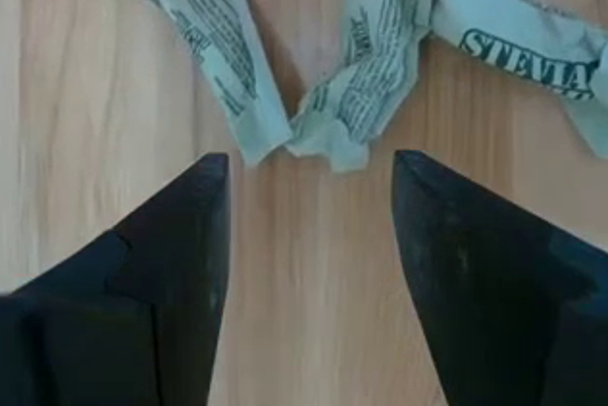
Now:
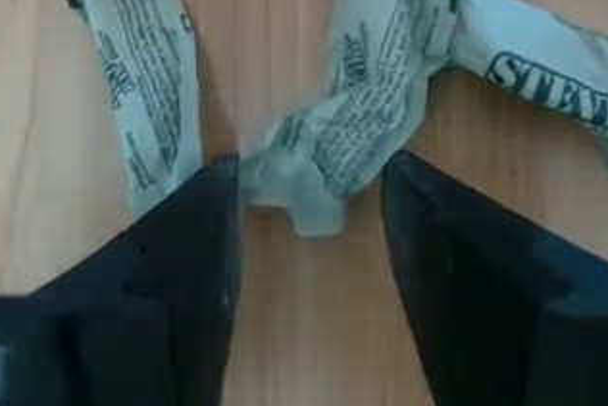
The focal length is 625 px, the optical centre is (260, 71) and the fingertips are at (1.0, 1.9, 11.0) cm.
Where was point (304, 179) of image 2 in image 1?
[334, 132]
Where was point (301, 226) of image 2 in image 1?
[335, 165]
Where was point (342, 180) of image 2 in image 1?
[361, 130]
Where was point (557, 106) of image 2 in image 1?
[514, 70]
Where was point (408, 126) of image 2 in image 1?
[407, 83]
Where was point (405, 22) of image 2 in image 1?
[394, 3]
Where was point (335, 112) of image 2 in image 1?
[350, 80]
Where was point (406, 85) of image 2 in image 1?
[402, 52]
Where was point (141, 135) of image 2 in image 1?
[225, 76]
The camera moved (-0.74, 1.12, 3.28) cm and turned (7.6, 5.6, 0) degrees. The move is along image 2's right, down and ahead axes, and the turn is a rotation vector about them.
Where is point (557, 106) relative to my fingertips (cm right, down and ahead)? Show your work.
Match in image 1: (514, 70)
Lens distortion: small
With the camera's turn undone = (514, 70) rotated by (-7.6, -5.6, 0) degrees = (447, 152)
Parallax in x = 447 - 557 = -110 px
Pixels from centre = 447 - 260 = 187 px
Depth = (focal length · move right - pixels from centre · move ahead) / parallax = (625 · (-0.74) - 187 · 3.28) / (-110) = (-462.5 - 613.36) / (-110) = -1075.86 / (-110) = 9.8 cm
Right of the camera = (x - centre x) · depth / focal length = (557 - 260) · 9.8 / 625 = 4.7 cm
Down from the camera = (y - centre y) · depth / focal length = (106 - 71) · 9.8 / 625 = 0.5 cm
From the fingertips = (right, down, depth) - fingertips = (4.7, 0.5, 9.8) - (1.0, 1.9, 11.0) = (3.7, -1.4, -1.2) cm
Would closing now pinch that exact spot? maybe
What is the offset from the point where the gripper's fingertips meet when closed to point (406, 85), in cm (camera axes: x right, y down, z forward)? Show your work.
Match in image 1: (402, 52)
Lens distortion: small
With the camera's turn undone = (402, 52) rotated by (-7.6, -5.6, 0) degrees = (339, 135)
Parallax in x = 339 - 406 = -67 px
Pixels from centre = 339 - 260 = 79 px
Depth = (focal length · move right - pixels from centre · move ahead) / parallax = (625 · (-0.74) - 79 · 3.28) / (-67) = (-462.5 - 259.12) / (-67) = -721.62 / (-67) = 10.8 cm
Right of the camera = (x - centre x) · depth / focal length = (406 - 260) · 10.8 / 625 = 2.5 cm
Down from the camera = (y - centre y) · depth / focal length = (85 - 71) · 10.8 / 625 = 0.2 cm
From the fingertips = (right, down, depth) - fingertips = (2.5, 0.2, 10.8) - (1.0, 1.9, 11.0) = (1.5, -1.7, -0.2) cm
Would closing now pinch that exact spot? maybe
